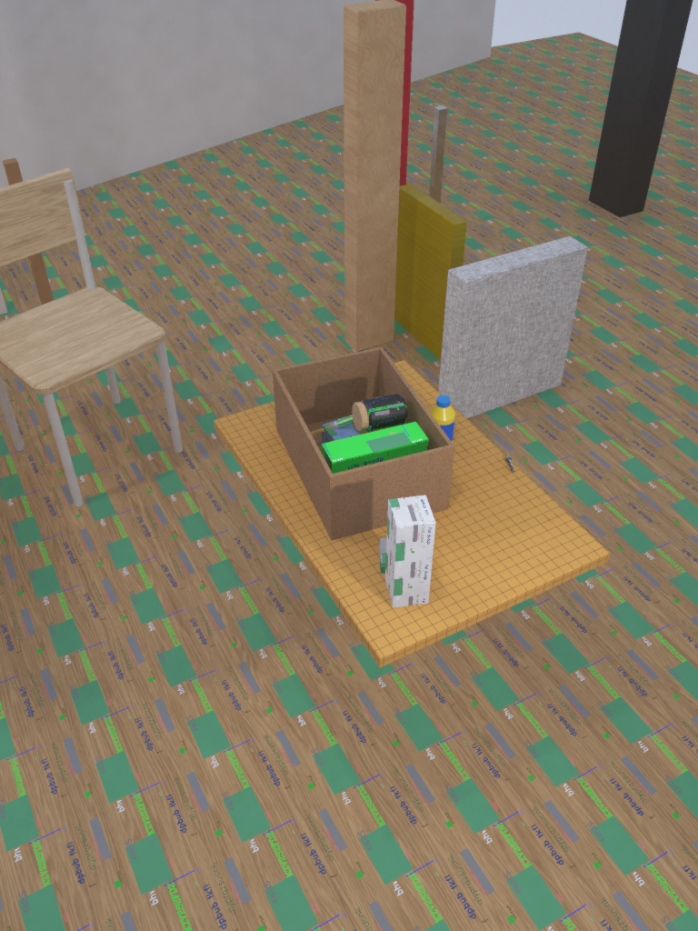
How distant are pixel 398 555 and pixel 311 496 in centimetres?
35.8

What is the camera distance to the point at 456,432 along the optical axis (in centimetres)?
197.9

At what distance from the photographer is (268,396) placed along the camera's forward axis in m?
3.109

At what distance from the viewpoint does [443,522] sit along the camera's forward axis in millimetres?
1755

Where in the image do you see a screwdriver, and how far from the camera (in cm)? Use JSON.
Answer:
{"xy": [336, 425], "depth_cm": 185.0}

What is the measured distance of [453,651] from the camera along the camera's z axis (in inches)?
88.67

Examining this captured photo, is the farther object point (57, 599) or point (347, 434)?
point (57, 599)

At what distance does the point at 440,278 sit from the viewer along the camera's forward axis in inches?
121.72

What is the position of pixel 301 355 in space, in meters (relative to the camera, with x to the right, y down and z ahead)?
(-0.185, -0.429, 3.315)

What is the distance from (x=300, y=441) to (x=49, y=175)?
1.337 m

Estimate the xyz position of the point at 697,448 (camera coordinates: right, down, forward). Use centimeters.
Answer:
(117.7, -5.7, 288.2)

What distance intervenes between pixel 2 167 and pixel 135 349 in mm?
2238

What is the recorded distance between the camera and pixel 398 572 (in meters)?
1.522

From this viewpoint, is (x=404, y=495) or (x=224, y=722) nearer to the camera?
(x=404, y=495)

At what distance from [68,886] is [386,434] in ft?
3.814

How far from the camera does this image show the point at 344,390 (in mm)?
1973

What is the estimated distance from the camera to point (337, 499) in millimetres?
1649

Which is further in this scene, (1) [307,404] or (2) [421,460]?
(1) [307,404]
